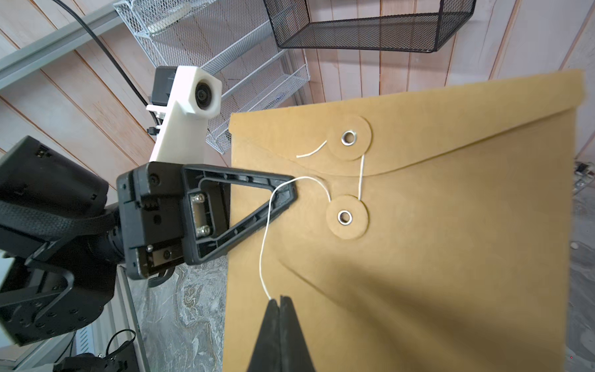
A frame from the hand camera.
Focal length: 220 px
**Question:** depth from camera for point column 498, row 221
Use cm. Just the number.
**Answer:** 10.0

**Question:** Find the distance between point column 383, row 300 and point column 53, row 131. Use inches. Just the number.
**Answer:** 24.1

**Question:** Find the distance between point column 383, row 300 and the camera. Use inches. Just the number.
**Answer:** 4.7

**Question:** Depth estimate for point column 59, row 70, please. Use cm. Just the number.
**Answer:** 37.5

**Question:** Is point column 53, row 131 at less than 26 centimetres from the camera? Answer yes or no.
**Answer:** No

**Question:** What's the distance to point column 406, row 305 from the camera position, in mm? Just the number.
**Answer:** 116

